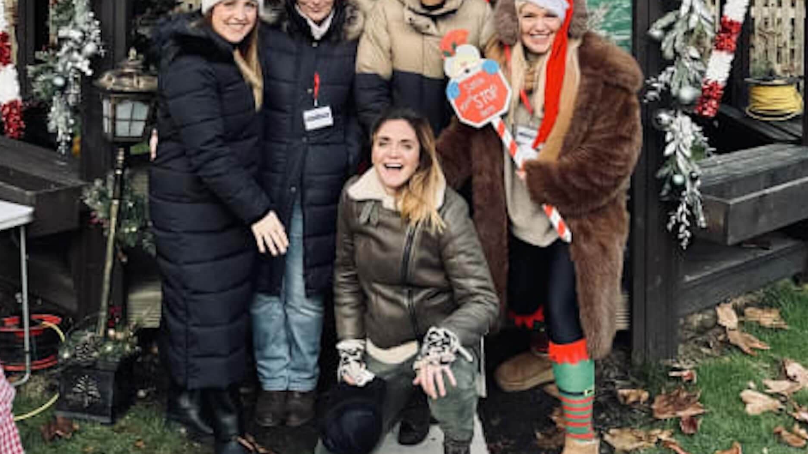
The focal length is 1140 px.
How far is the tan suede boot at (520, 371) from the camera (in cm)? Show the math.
Edge pixels: (495, 380), (551, 364)
Physical size ~ 28.1 cm
Size in pixels = sqrt((551 - 495)**2 + (380 - 364)**2) = 58 px
Depth = focal length * physical size / size in pixels = 1140 * 28.1 / 58 = 552.3 cm
